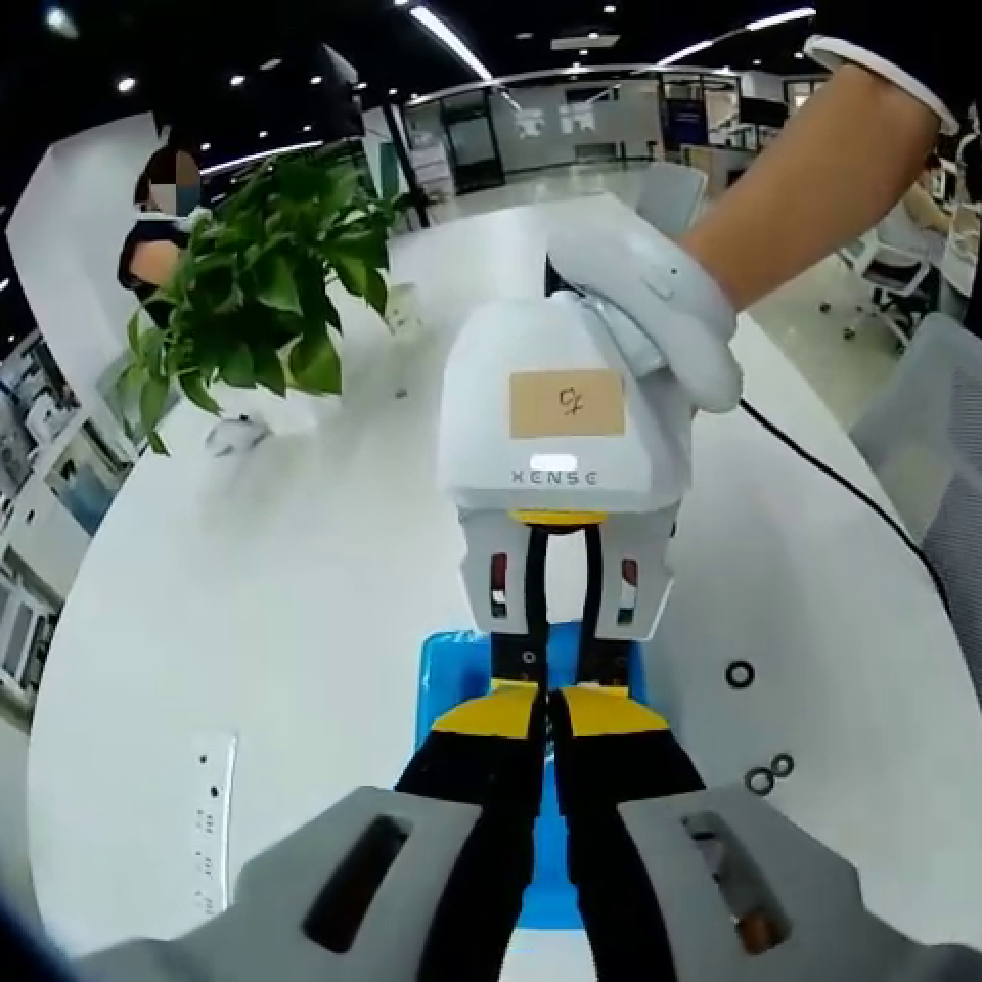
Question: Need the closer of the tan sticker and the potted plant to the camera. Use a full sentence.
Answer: For the tan sticker versus the potted plant, closer to the camera is the tan sticker.

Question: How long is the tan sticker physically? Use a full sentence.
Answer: The estimate for the length of the tan sticker is 2.6cm.

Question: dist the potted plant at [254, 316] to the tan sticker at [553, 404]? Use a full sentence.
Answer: The tan sticker at [553, 404] lies at a distance from the potted plant at [254, 316] of about 40.6cm.

